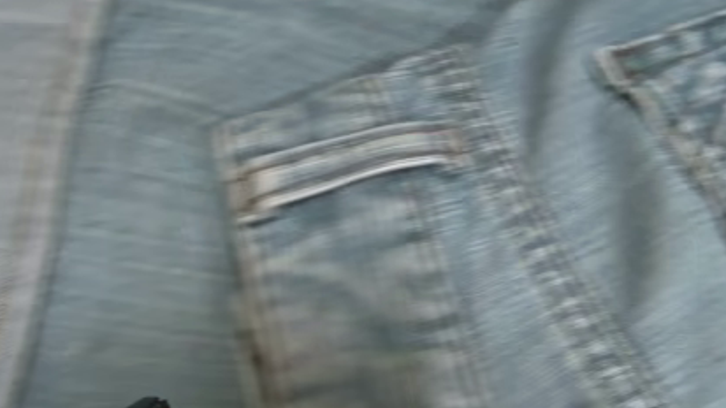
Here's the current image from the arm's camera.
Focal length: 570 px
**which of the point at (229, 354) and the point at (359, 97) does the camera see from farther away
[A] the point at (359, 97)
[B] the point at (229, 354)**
A

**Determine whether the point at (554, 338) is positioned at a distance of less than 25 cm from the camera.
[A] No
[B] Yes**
B

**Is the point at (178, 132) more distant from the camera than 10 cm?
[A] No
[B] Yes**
B

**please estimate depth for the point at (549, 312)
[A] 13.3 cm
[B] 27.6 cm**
A

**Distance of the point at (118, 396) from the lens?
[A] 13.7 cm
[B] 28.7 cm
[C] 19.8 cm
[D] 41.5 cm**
A

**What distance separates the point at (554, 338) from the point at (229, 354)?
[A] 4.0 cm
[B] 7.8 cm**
B

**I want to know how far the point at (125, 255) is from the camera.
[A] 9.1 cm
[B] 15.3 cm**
B

